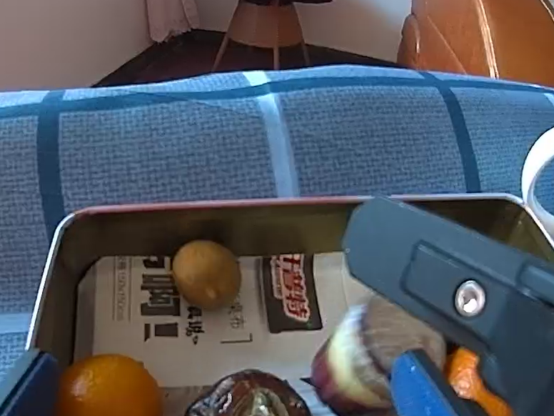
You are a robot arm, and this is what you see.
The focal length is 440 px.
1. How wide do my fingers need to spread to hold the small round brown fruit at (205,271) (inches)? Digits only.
1
